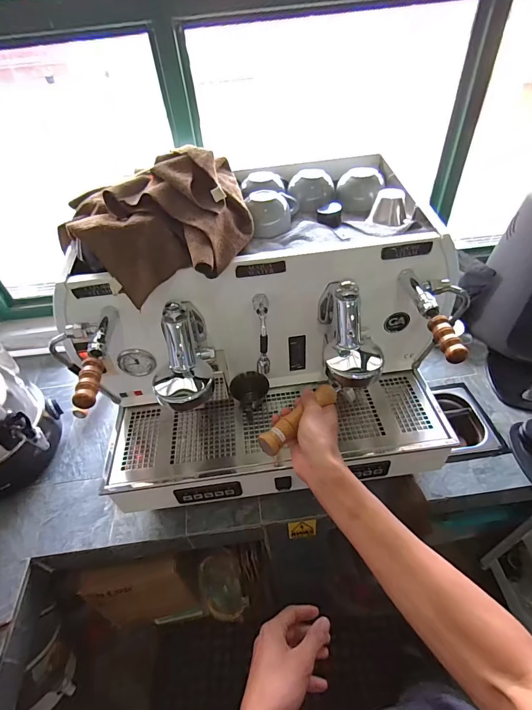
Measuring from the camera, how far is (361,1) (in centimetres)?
76.9

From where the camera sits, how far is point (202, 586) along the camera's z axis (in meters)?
1.066

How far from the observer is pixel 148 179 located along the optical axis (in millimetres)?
609

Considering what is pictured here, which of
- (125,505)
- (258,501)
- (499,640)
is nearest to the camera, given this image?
(499,640)

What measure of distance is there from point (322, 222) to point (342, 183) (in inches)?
3.68

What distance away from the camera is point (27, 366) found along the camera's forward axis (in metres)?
1.030

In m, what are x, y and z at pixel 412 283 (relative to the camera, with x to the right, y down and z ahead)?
(0.235, -0.115, 0.577)

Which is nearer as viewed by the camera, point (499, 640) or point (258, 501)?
point (499, 640)

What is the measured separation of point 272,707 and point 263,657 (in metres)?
0.047

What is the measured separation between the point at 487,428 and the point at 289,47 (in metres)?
1.127

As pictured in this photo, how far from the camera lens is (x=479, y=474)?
2.442ft

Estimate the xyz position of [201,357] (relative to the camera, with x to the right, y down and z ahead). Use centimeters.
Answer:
(-10.9, 0.5, 61.0)

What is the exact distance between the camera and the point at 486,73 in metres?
0.752

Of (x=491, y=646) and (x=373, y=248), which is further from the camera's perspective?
(x=373, y=248)

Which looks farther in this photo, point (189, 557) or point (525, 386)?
point (189, 557)

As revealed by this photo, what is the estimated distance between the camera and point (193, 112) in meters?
0.767

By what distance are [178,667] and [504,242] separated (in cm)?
156.8

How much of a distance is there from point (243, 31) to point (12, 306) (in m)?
1.026

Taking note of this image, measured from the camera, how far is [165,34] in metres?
0.679

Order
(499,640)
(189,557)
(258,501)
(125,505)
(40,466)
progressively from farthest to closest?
(189,557), (40,466), (258,501), (125,505), (499,640)

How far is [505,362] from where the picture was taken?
0.936 m

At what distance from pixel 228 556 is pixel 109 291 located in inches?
36.55

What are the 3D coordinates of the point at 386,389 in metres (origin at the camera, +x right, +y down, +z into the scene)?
(0.247, 0.071, 0.734)
